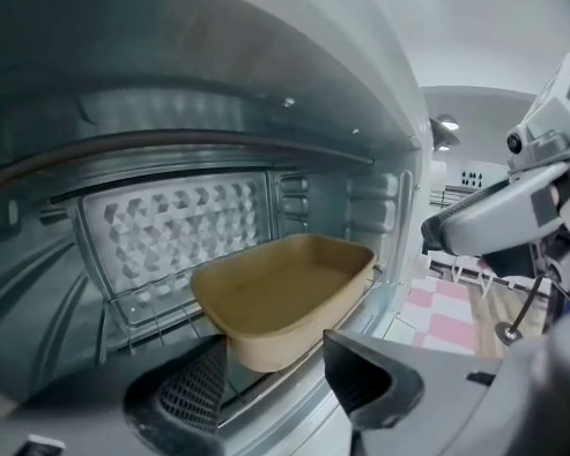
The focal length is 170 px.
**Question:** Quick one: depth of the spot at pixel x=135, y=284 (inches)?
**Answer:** 7.2 inches

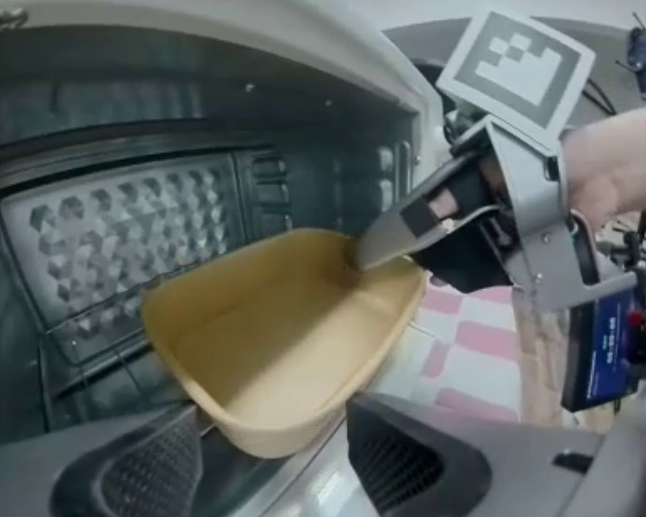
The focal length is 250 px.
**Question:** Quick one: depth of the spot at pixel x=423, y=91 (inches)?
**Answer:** 7.3 inches

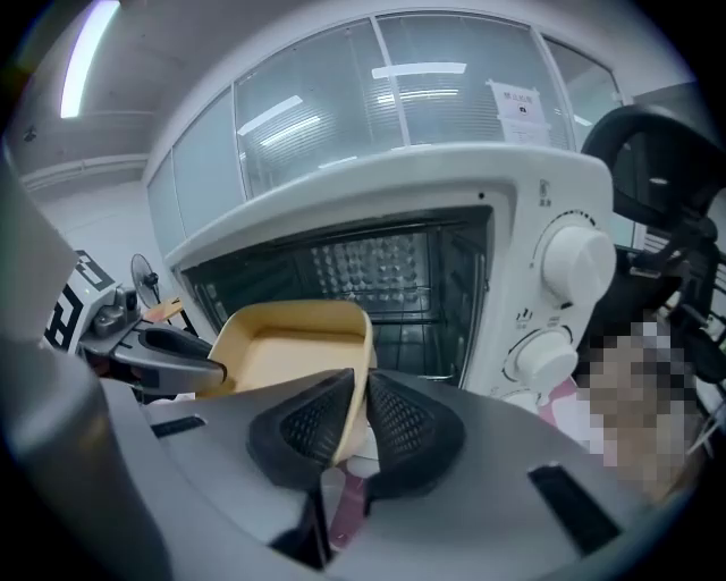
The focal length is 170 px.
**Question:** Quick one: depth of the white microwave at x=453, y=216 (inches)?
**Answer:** 3.3 inches

